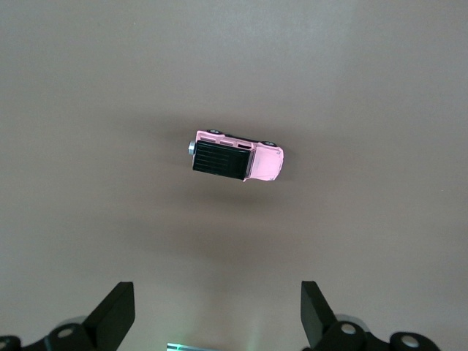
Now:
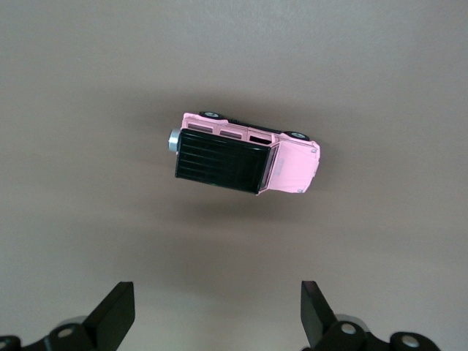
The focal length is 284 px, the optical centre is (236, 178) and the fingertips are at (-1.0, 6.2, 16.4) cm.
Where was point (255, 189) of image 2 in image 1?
[242, 177]
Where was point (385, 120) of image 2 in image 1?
[324, 133]
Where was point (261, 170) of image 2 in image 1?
[245, 164]
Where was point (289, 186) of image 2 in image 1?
[264, 175]
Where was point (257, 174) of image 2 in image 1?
[243, 167]
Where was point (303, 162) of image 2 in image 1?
[272, 160]
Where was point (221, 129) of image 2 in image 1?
[220, 140]
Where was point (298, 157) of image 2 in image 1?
[269, 157]
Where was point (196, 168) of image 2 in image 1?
[205, 164]
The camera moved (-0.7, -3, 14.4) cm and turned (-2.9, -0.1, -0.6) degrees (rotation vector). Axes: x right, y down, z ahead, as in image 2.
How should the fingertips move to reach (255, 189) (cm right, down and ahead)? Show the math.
In image 1: (242, 177)
Lens distortion: small
With the camera's turn undone = (242, 177) rotated by (2.9, 0.1, 0.6) degrees = (243, 163)
Disparity in y = 163 - 189 = -26 px
Pixels from centre = 163 - 178 = -15 px
Depth = (focal length × move down - pixels from centre × move ahead) / disparity = (284 × (-3) - (-15) × 14.4) / (-26) = (-852 - (-216)) / (-26) = -636 / (-26) = 24.5 cm
Right of the camera = (x - centre x) × depth / focal length = (255 - 236) × 24.5 / 284 = 1.6 cm
Down from the camera = (y - centre y) × depth / focal length = (189 - 178) × 24.5 / 284 = 0.9 cm
From the fingertips = (right, down, depth) - fingertips = (1.6, 0.9, 24.5) - (-1.0, 6.2, 16.4) = (2.6, -5.3, 8.1) cm
Between the fingers? no
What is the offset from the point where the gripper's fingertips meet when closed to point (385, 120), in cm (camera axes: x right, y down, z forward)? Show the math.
In image 1: (324, 133)
Lens distortion: small
With the camera's turn undone = (324, 133) rotated by (2.9, 0.1, 0.6) degrees = (326, 119)
Disparity in x = 326 - 385 = -59 px
Pixels from centre = 326 - 236 = 90 px
Depth = (focal length × move right - pixels from centre × move ahead) / disparity = (284 × (-0.7) - 90 × 14.4) / (-59) = (-198.8 - 1296) / (-59) = -1494.8 / (-59) = 25.3 cm
Right of the camera = (x - centre x) × depth / focal length = (385 - 236) × 25.3 / 284 = 13.3 cm
Down from the camera = (y - centre y) × depth / focal length = (120 - 178) × 25.3 / 284 = -5.2 cm
From the fingertips = (right, down, depth) - fingertips = (13.3, -5.2, 25.3) - (-1.0, 6.2, 16.4) = (14.3, -11.4, 8.9) cm
Between the fingers? no
